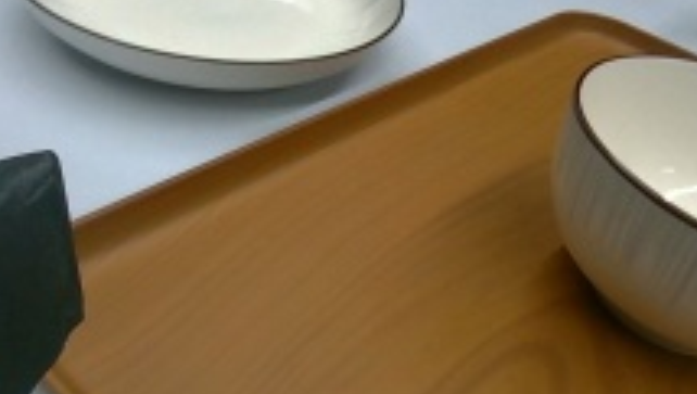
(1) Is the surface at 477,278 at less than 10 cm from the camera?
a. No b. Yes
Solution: a. No
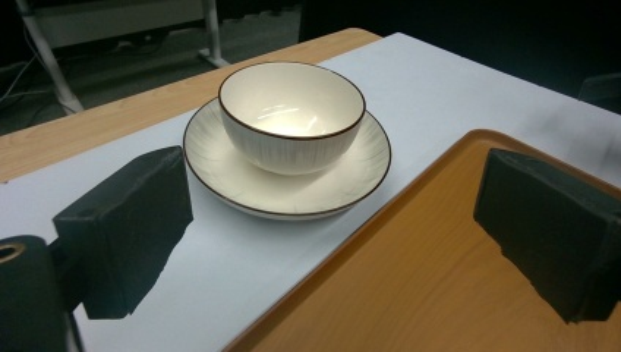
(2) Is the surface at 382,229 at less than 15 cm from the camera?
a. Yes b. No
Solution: b. No
